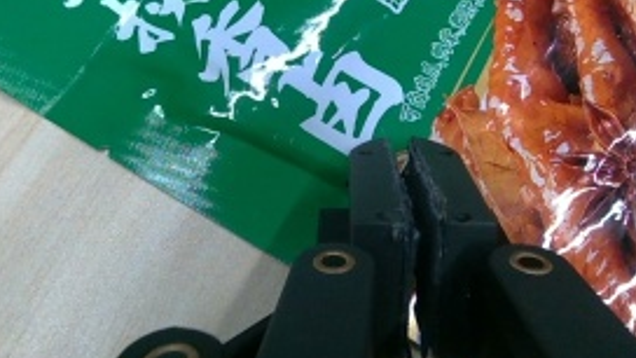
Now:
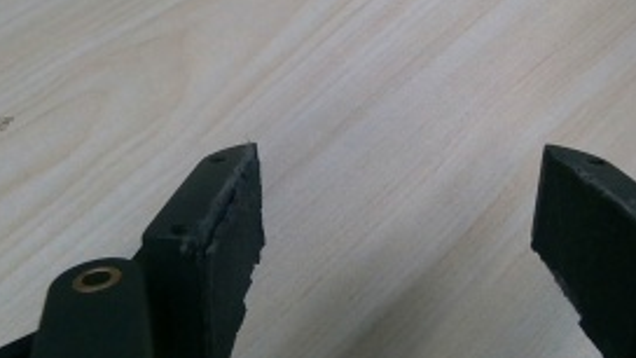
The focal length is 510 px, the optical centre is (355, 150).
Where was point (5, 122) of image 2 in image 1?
out of view
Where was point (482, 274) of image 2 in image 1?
out of view
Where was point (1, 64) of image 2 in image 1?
out of view
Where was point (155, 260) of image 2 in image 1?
on the gripper
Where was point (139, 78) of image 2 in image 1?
out of view
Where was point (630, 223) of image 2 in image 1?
on the gripper
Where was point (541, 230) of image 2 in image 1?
on the gripper
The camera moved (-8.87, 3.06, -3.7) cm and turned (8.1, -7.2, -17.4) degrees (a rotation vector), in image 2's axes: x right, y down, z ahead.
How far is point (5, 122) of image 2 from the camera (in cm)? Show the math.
In image 1: out of view, so can't triangulate
Depth by eye ≈ 15.4 cm
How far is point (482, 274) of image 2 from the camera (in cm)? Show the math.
In image 1: out of view, so can't triangulate
Depth by eye ≈ 13.6 cm
